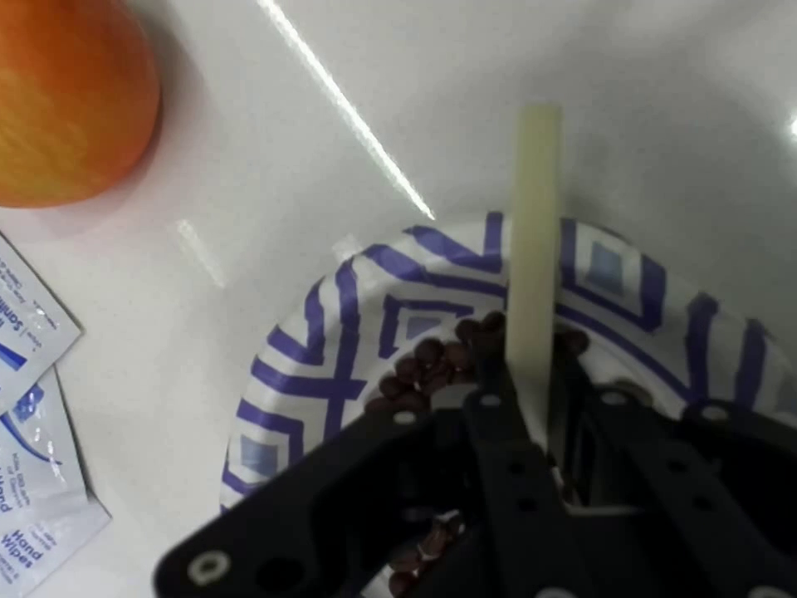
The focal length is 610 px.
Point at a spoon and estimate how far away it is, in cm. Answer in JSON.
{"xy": [534, 274], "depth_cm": 15.1}
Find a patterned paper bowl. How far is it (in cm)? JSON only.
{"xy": [343, 374], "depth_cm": 18.4}
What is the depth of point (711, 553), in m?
0.076
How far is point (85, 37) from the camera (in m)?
0.164
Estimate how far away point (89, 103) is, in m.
0.166
